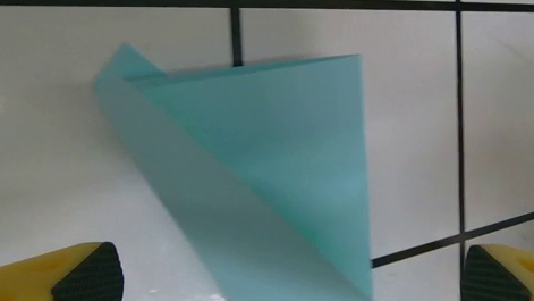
**The paper at (248, 153) — how far ahead of the fingertips along the approach axis? Answer in millimeters.**
57 mm

**how far is the paper at (248, 153) off the gripper centerline, left or right? Answer in millimeters.**
left: 14 mm

